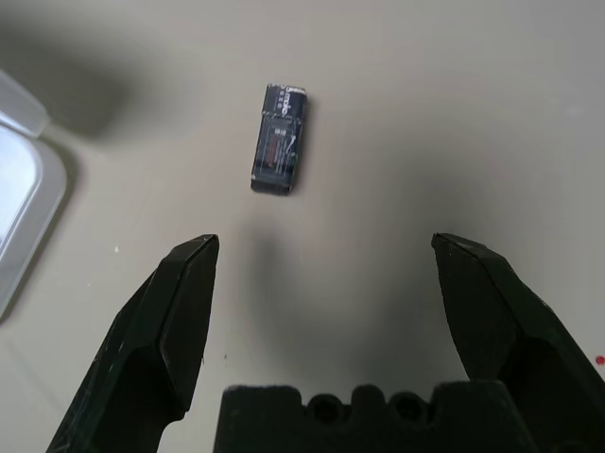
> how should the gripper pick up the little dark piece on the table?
Close the jaws gently across its narrow sides.
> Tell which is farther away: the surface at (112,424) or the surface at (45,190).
surface at (45,190)
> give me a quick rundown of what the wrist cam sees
A small dark rectangular item with some pale printing at one end lies on a plain light surface, ahead of the open black gripper jaws. Part of a whitish container with rounded edges shows at the left edge, and there's a small red dot at the right edge. Soft shadows fall across the surface.
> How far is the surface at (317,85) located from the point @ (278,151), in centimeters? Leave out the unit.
3.5
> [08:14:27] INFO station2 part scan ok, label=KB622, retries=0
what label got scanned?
KB622
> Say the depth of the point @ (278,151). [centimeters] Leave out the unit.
14.8
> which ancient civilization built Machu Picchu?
The Inca
